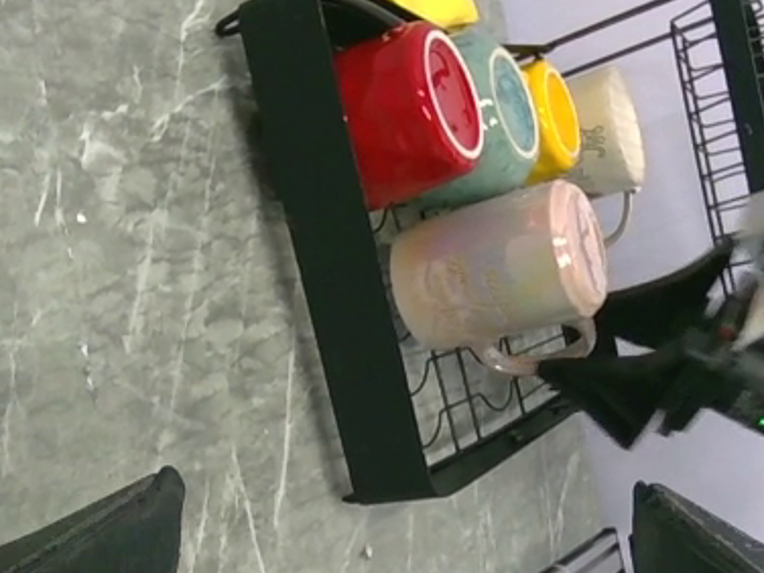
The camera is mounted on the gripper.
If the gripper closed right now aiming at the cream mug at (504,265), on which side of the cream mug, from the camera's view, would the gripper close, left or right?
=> left
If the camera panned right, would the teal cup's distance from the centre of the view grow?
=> no
